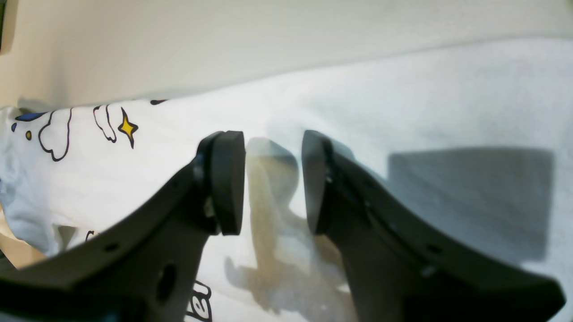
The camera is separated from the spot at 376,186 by 0.076 metres.
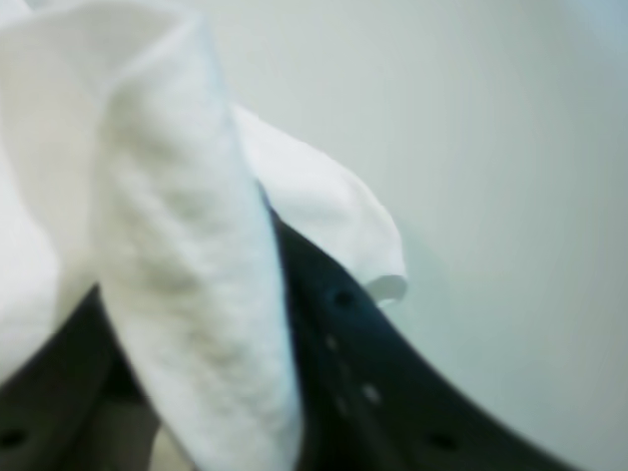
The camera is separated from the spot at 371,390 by 0.070 metres.
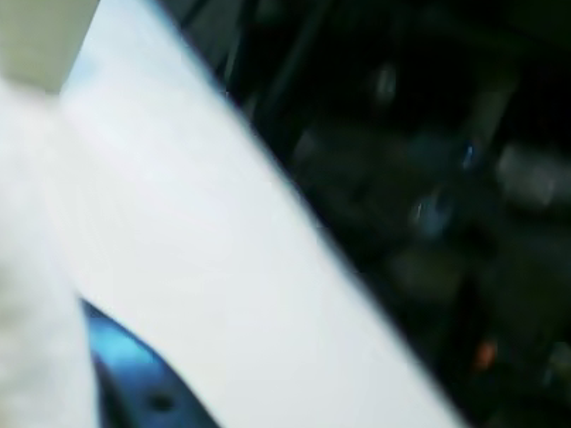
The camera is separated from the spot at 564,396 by 0.482 metres.
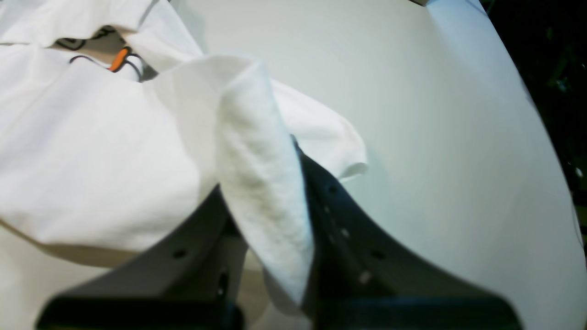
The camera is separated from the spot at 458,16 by 0.515 metres.
